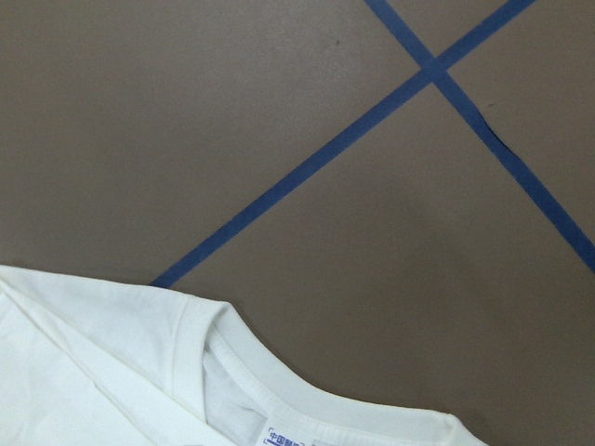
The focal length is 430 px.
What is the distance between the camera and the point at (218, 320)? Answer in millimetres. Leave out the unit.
263
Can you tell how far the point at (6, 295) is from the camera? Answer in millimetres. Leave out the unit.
300
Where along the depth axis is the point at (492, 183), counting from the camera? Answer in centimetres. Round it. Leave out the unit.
25
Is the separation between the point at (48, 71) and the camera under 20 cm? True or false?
False.
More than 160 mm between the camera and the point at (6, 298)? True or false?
True.
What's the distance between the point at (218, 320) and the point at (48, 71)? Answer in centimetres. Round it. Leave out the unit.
22
